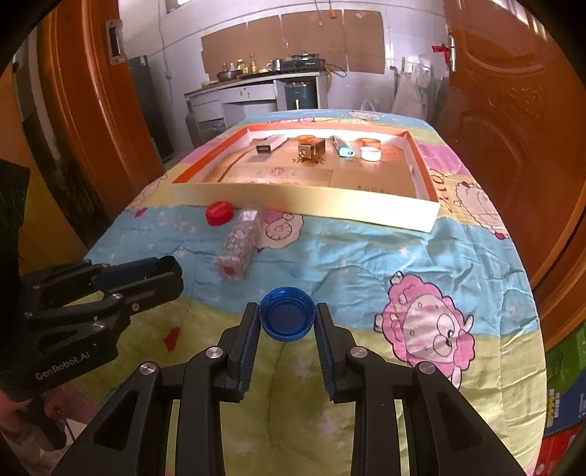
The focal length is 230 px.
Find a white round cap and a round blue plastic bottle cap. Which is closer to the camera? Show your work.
White round cap: at (370, 154), depth ≈ 27.2 cm
Round blue plastic bottle cap: at (286, 318), depth ≈ 11.8 cm
Comparison: 11.8 < 27.2
Closer: round blue plastic bottle cap
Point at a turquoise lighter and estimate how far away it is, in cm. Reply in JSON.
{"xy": [342, 147], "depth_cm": 28.9}
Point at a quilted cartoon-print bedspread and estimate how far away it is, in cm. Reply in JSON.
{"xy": [421, 256], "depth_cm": 16.5}
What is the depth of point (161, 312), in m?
0.160
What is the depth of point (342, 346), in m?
0.085
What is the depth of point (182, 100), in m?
2.033
